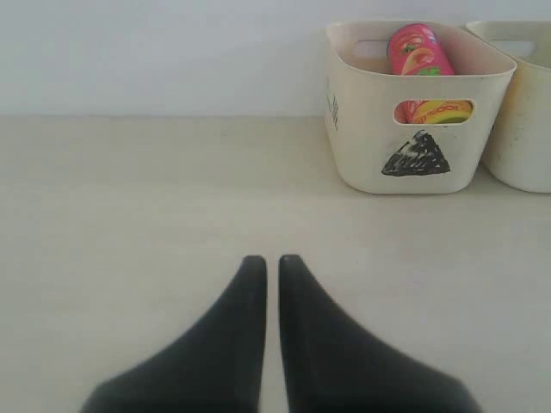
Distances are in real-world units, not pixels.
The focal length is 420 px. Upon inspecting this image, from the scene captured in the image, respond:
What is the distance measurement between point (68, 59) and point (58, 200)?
0.846 feet

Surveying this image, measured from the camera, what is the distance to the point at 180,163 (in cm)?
54.6

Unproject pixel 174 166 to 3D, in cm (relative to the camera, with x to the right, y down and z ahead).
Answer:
(-12.7, -2.6, 54.2)

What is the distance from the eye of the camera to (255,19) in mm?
587

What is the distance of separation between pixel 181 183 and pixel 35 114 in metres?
0.34

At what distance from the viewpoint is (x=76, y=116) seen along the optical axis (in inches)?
26.64

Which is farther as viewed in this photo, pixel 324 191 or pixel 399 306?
pixel 324 191

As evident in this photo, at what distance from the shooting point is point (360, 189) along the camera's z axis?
0.48m

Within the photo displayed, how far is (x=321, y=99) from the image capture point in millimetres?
654

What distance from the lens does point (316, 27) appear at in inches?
23.31

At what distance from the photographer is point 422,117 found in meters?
0.44

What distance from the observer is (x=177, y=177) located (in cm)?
51.8

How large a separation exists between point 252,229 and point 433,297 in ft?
0.59

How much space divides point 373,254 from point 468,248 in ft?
0.29

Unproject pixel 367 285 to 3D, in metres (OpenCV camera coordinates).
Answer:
(0.080, 0.084, 0.365)

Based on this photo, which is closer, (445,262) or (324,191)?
(445,262)

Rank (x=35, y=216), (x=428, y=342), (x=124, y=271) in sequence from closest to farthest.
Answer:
(x=428, y=342) → (x=124, y=271) → (x=35, y=216)

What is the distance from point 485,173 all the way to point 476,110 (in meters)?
0.12

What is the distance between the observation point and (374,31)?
57.8 cm

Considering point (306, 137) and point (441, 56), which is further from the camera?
point (306, 137)

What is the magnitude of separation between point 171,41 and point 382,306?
0.47 meters

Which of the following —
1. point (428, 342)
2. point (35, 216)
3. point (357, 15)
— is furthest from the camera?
point (357, 15)

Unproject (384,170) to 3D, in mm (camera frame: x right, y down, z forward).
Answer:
(119, -18, 457)
